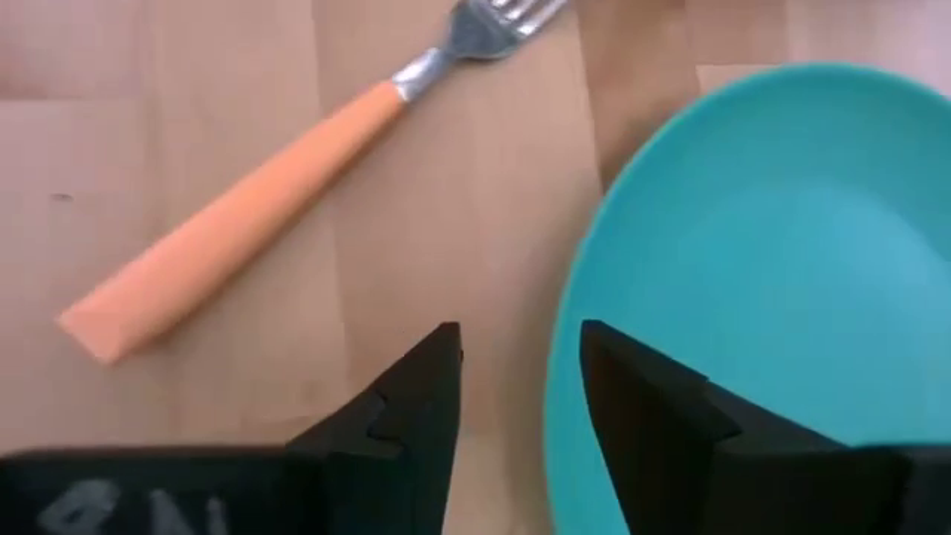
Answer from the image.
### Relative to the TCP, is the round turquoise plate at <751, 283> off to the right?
yep

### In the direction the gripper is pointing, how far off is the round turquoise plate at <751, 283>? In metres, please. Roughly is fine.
About 0.07 metres.

